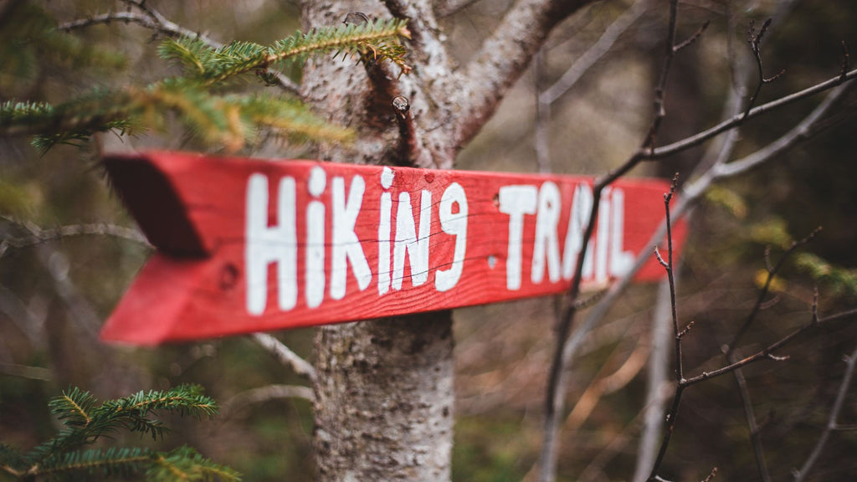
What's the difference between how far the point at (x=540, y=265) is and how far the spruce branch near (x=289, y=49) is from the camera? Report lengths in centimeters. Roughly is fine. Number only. 21
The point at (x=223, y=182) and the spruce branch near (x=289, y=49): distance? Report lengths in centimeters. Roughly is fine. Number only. 14
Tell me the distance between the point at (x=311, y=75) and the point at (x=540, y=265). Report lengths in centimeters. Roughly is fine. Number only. 33
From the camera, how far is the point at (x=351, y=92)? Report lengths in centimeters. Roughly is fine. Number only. 61
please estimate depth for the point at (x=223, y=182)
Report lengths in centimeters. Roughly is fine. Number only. 37
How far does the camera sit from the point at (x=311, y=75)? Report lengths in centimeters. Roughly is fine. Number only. 65
